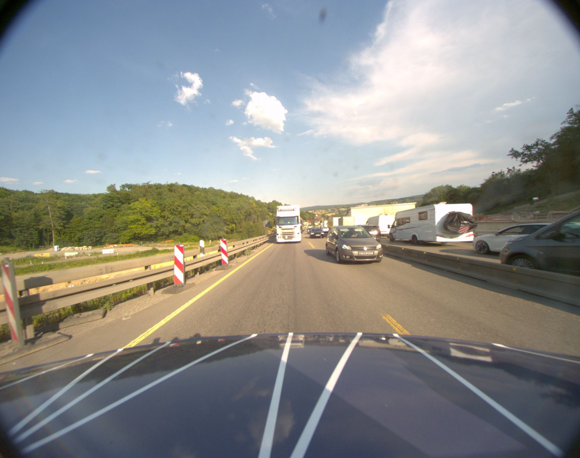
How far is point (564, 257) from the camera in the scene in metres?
4.24

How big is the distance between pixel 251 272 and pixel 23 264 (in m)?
104

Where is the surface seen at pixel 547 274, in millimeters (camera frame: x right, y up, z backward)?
(5749, -957, -4573)

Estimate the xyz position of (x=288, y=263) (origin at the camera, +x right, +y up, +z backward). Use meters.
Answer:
(-0.11, -1.52, -9.53)

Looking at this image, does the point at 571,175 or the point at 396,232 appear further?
the point at 571,175

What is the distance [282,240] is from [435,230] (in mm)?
12388

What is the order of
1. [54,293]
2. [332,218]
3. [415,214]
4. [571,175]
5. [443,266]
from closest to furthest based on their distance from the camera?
[54,293]
[443,266]
[415,214]
[332,218]
[571,175]

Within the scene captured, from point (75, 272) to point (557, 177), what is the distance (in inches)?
5294

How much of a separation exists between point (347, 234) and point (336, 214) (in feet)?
133

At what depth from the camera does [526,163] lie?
199 ft

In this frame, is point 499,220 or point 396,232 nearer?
point 396,232

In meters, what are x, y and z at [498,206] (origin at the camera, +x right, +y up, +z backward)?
(74.66, 9.01, -73.24)

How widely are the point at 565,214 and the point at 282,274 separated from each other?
58818 mm

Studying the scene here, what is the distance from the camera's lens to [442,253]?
35.7ft

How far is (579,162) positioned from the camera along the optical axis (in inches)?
2429

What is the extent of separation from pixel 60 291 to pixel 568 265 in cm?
961

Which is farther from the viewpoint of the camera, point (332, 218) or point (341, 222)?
point (332, 218)

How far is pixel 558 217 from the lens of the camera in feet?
114

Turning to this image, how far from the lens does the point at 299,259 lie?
417 inches

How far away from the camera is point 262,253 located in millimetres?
13892

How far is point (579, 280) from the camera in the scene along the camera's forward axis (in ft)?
13.4

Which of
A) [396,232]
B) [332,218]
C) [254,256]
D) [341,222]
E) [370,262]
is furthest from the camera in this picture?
[332,218]

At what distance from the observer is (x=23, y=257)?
2723 inches
